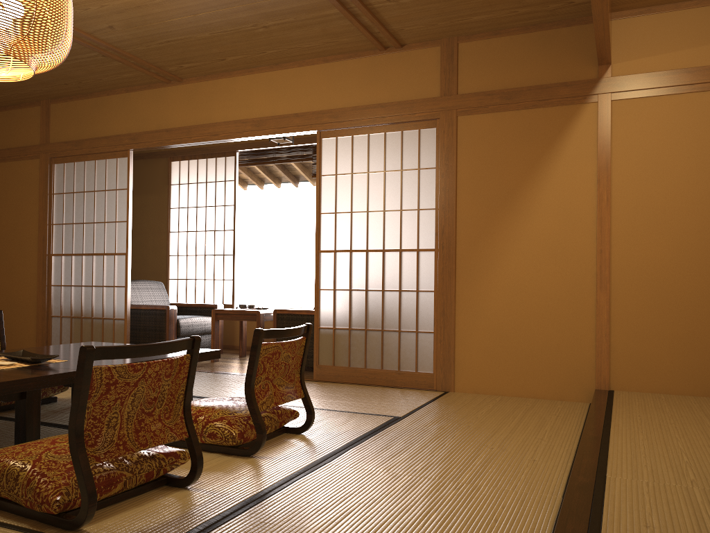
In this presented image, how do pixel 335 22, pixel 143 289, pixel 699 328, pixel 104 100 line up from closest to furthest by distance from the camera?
pixel 699 328
pixel 335 22
pixel 104 100
pixel 143 289

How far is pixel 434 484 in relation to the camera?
228 centimetres

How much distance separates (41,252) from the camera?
19.5ft

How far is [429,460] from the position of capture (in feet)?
8.50

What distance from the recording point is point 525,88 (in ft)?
13.6

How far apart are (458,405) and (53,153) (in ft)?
15.0

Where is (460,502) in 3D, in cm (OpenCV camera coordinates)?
(36, 76, 209)

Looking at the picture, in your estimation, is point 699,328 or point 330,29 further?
point 330,29

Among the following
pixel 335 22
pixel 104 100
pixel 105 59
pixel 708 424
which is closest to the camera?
pixel 708 424

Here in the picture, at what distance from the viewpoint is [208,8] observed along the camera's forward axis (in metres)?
3.95

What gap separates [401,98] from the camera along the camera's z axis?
4.50 meters

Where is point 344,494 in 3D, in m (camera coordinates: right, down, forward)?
(-0.04, 0.75, 2.15)

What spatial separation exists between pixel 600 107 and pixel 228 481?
10.6 ft

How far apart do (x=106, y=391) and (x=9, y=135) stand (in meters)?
5.38

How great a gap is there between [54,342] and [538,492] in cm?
821

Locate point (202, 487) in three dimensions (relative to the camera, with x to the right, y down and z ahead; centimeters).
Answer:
(-55, 75, 221)

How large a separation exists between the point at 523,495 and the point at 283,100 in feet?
12.1

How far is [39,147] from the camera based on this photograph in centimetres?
597

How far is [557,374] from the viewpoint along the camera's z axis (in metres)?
4.03

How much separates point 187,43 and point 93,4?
2.45ft

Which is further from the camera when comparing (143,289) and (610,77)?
(143,289)

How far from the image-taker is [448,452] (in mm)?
2710

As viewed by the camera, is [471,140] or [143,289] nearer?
[471,140]
